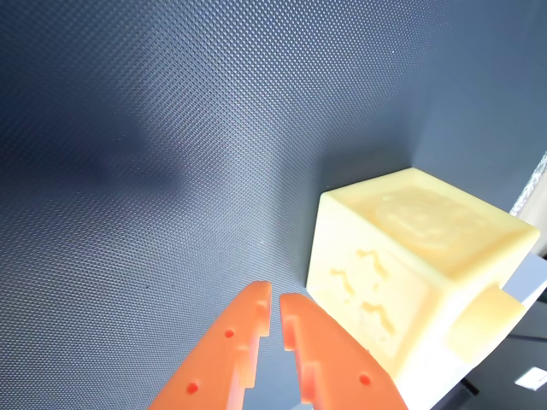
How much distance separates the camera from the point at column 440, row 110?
The estimated depth of the point at column 440, row 110 from the camera is 21.0 cm.
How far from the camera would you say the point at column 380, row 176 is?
The depth of the point at column 380, row 176 is 21.3 cm.
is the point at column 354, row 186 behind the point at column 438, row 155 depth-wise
No
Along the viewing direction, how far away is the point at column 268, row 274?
The image puts the point at column 268, row 274 at a depth of 20.8 cm.
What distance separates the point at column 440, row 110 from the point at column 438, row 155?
The point at column 440, row 110 and the point at column 438, row 155 are 4.2 cm apart.
